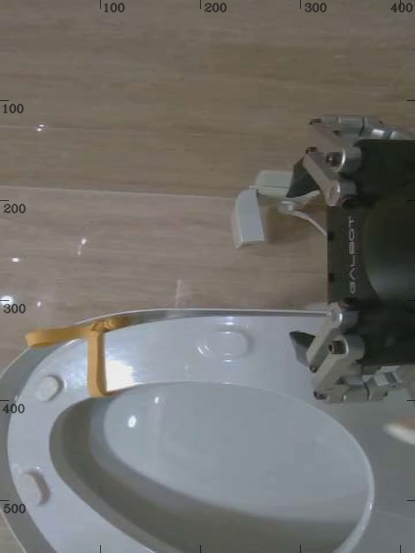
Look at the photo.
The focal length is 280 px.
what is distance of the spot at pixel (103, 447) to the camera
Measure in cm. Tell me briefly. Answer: Maybe 39.4 cm.
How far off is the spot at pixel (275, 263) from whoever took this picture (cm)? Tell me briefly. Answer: Estimated at 67.6 cm.
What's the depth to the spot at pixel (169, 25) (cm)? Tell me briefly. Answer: 34.0 cm or so.
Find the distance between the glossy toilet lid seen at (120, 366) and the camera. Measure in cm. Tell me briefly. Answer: It's 35.7 cm away.
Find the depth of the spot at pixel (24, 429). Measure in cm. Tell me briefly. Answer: Estimated at 39.6 cm.
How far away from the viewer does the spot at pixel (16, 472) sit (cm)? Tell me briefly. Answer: Looks like 38.5 cm.
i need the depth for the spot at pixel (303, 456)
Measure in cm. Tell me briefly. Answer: Maybe 35.1 cm.
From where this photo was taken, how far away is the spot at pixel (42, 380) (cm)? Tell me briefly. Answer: Estimated at 39.7 cm.
